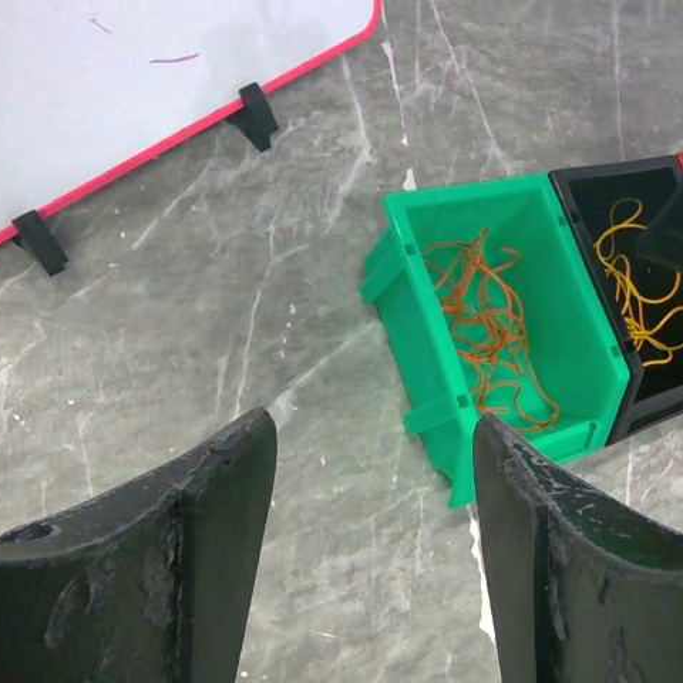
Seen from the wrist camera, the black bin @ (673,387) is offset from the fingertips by 213 mm right.
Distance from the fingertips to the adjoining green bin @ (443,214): 241 mm.
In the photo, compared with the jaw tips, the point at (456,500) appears lower.
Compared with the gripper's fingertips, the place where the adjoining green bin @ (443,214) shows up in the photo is higher.
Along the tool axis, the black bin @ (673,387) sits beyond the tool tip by 190 mm.
